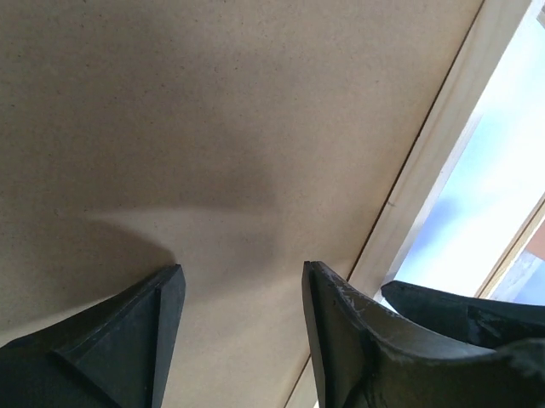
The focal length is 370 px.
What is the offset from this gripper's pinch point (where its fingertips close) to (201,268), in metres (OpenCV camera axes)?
(-0.019, 0.002, 0.013)

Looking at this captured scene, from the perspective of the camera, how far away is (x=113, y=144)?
110 mm

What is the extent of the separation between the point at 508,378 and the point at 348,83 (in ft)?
0.450

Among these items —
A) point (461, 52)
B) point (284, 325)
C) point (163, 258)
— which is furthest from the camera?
point (284, 325)

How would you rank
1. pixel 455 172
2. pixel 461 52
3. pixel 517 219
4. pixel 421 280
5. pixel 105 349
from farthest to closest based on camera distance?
pixel 517 219 > pixel 421 280 > pixel 455 172 > pixel 461 52 > pixel 105 349

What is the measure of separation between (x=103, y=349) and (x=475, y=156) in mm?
275

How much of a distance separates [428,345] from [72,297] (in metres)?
0.117

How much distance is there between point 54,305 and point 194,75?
9.3cm

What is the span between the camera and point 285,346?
248 mm

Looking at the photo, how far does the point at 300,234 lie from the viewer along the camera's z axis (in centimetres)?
19.0

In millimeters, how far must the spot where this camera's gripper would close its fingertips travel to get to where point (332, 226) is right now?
74

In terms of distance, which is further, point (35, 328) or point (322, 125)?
point (322, 125)

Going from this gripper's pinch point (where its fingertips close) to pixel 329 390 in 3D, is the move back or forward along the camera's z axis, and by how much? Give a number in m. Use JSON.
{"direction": "back", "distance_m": 0.041}

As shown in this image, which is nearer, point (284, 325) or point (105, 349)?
point (105, 349)

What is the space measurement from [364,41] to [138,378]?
0.143 metres

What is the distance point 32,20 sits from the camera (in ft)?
0.277

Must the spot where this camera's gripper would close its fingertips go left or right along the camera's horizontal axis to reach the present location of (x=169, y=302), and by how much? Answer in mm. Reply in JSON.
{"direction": "left", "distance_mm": 23}

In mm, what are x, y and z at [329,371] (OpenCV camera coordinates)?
(16, 49, 106)

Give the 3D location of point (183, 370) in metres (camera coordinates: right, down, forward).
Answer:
(-0.048, 0.089, 0.192)

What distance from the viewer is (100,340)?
73 millimetres

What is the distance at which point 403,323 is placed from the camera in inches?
3.37

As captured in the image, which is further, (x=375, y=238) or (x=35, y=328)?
(x=375, y=238)

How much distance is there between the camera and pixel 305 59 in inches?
5.34

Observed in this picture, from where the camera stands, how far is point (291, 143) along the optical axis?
15.4 centimetres

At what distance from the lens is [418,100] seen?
19.1cm

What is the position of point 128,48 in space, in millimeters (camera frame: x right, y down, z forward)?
(-40, -43, 99)

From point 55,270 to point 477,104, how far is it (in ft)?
0.655
